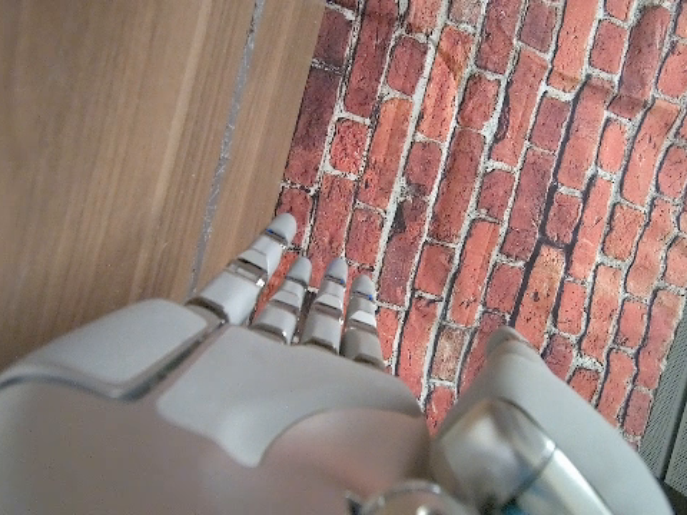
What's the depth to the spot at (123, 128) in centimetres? 16.4 cm, roughly.
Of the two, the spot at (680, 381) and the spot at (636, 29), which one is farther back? The more distant is the spot at (680, 381).
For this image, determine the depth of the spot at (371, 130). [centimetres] About 56.5 cm from the camera.
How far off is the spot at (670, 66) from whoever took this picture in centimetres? 55.6 cm, roughly.
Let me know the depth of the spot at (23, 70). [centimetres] I'd estimate 11.4 cm.
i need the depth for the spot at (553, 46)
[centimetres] 55.9 cm, roughly.
